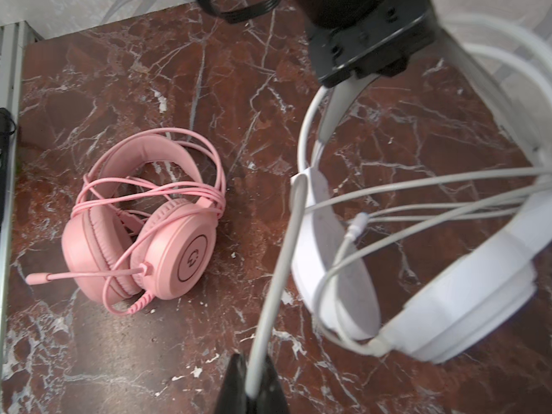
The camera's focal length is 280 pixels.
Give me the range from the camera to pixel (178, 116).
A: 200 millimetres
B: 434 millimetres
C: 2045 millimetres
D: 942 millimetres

B

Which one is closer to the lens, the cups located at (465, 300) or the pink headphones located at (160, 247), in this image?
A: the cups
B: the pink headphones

A

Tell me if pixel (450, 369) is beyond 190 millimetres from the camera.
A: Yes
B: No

A

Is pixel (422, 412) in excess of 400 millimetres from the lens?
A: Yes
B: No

B

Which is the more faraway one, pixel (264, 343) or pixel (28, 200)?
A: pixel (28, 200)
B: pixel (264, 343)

A

